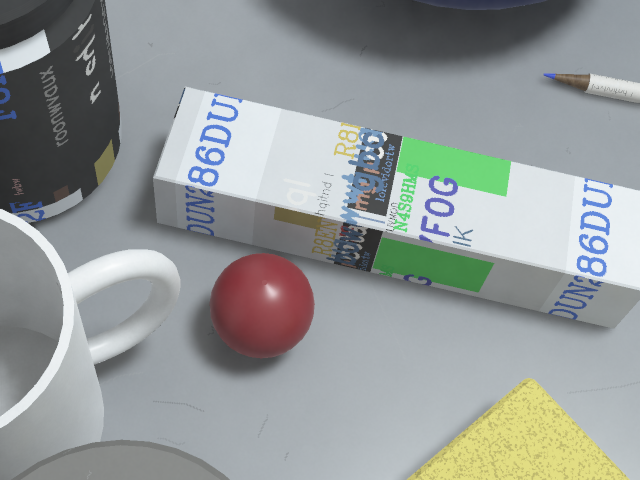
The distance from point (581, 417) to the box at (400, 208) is 4.3 inches.
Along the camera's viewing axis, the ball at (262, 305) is 14.2 inches out.
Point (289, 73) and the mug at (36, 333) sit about 6.5 inches from each other.
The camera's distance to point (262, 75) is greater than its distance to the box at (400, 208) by 2.8 inches.
